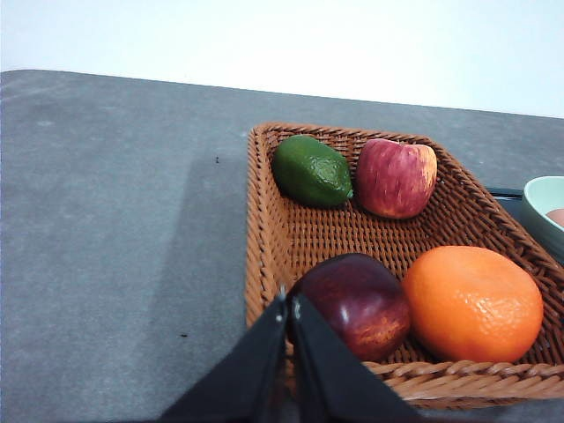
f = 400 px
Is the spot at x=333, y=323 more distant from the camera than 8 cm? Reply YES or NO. YES
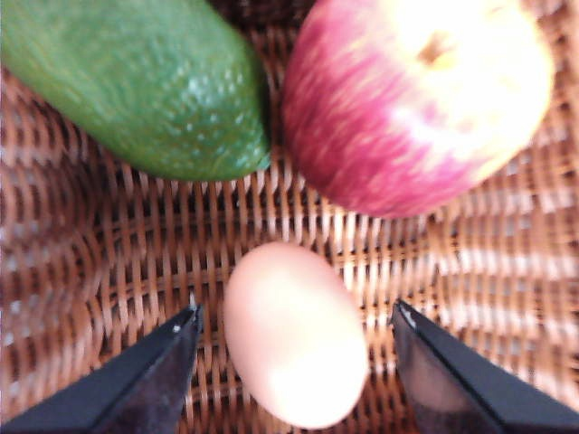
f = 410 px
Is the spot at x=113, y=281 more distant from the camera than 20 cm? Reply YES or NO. NO
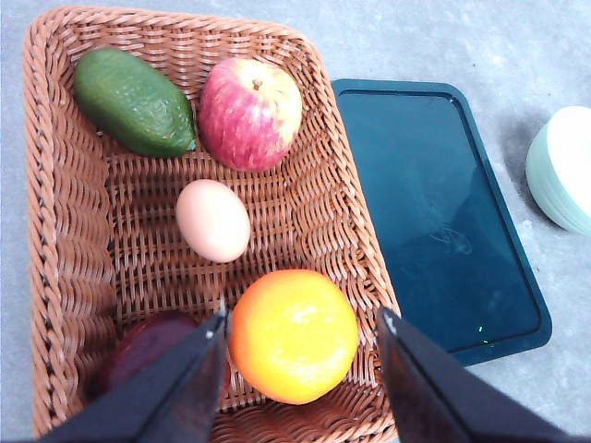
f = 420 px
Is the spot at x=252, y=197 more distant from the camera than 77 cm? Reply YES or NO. NO
